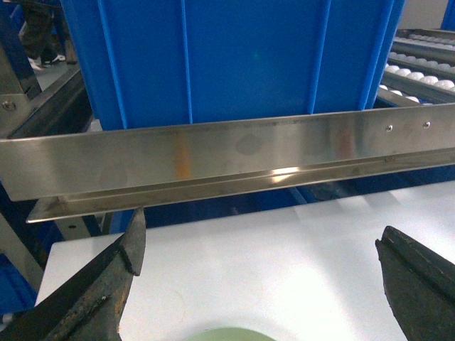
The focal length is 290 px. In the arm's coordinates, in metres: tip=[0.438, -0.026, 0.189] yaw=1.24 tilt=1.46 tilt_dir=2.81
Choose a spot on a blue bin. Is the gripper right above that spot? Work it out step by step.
Blue bin: at (227, 63)
Spot straight below the gripper: below the image
Offset right in the image ≈ -0.012 m
Offset up in the image ≈ 0.222 m
Image right, in the arm's axes = (cos(yaw), sin(yaw)) = (cos(1.24), sin(1.24)) = (0.325, 0.946)
Image up, in the arm's axes = (-sin(yaw), cos(yaw)) = (-0.946, 0.325)
Move = offset right × image right + offset up × image up = -0.012 × (0.325, 0.946) + 0.222 × (-0.946, 0.325) = (-0.214, 0.061) m
Goal = tip + move = (0.438, -0.026) + (-0.214, 0.061) = (0.224, 0.035) m
Distance to move = √((-0.214)² + 0.061²) = 0.223 m
Lined up (within 0.02 m)? 0.223 ≥ 0.02, so no
